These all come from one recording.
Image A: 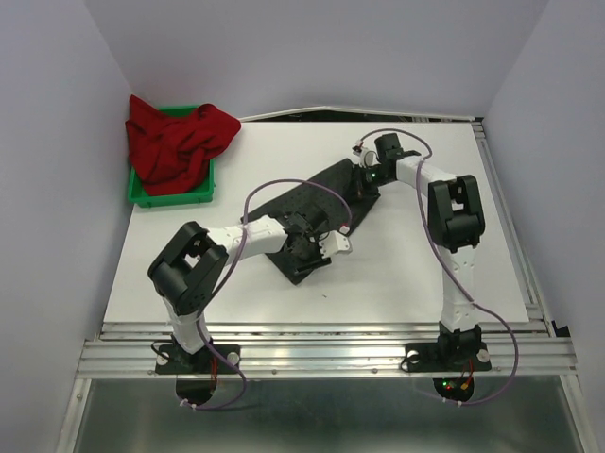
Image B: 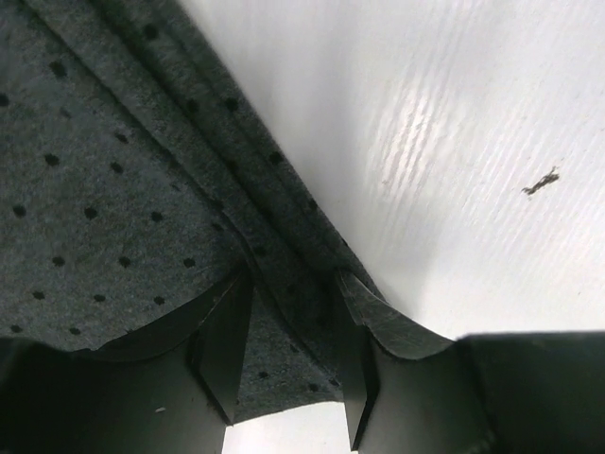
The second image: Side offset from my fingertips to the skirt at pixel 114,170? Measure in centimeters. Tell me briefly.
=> That's 6.0 centimetres left.
